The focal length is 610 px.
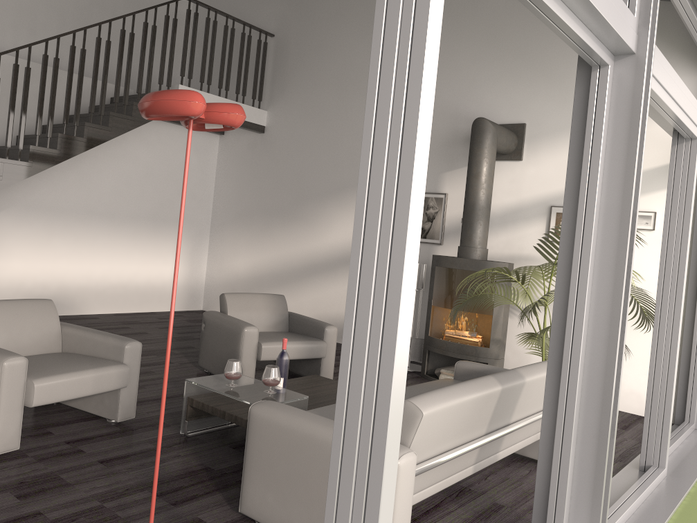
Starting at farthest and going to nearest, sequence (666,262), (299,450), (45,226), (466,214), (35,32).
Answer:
1. (35,32)
2. (45,226)
3. (466,214)
4. (666,262)
5. (299,450)

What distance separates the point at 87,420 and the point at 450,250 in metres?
4.13

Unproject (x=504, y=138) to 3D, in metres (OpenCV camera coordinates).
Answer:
(1.55, -1.23, 6.05)

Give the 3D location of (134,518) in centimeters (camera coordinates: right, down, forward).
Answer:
(-95, 114, 275)

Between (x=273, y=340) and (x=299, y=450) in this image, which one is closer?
(x=299, y=450)

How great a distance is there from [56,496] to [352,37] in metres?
6.40

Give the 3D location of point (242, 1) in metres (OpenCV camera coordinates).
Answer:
(-1.59, -3.91, 9.06)

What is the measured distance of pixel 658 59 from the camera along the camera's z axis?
2.86 m

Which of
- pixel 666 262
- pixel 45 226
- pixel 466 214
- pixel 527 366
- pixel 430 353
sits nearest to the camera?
pixel 527 366

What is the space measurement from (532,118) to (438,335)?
2420mm

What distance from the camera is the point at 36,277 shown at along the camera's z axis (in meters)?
7.39

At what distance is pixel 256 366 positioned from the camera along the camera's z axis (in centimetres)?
597

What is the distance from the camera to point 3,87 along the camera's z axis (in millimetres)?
6843

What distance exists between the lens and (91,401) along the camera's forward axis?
157 inches

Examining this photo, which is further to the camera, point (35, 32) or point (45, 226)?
point (35, 32)

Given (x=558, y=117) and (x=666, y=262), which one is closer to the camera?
(x=666, y=262)

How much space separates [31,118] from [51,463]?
5.22 meters

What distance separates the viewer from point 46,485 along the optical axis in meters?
2.99

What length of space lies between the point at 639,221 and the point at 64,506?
501cm

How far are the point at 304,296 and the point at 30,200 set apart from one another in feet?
11.5

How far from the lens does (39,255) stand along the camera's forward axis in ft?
24.2

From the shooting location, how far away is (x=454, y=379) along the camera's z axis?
4.33 meters

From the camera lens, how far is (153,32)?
23.4 ft
